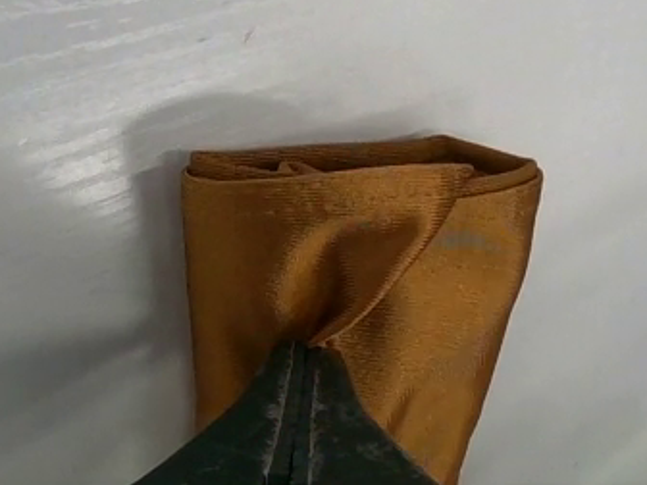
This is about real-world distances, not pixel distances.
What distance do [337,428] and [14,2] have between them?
0.283 ft

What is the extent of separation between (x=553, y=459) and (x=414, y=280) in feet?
0.548

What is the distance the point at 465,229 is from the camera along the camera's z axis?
0.156m

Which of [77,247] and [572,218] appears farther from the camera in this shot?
[572,218]

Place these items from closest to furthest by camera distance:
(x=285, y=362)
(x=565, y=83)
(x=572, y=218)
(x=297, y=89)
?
(x=285, y=362) → (x=297, y=89) → (x=565, y=83) → (x=572, y=218)

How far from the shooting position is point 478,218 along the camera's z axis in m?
0.157

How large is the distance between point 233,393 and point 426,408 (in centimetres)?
7.6

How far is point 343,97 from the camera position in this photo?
171 millimetres

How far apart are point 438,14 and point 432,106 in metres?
0.022

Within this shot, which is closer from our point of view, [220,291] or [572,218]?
[220,291]

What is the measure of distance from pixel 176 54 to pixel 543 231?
136mm

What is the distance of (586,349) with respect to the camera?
0.894 feet

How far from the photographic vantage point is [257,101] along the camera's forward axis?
0.515ft

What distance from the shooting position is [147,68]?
141mm

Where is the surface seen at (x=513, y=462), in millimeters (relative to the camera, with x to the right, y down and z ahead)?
(68, 79, 266)

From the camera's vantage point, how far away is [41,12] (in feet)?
0.416

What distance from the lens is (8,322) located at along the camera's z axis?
5.47 inches

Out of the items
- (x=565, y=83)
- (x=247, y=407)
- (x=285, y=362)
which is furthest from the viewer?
(x=565, y=83)

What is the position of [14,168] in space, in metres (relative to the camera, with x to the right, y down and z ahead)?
(-0.053, -0.013, 0.132)

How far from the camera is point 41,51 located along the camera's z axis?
0.129 meters

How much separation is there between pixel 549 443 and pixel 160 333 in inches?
7.01

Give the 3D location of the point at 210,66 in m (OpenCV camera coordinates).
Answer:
(-0.022, -0.034, 0.148)

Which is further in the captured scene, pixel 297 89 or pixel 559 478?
pixel 559 478
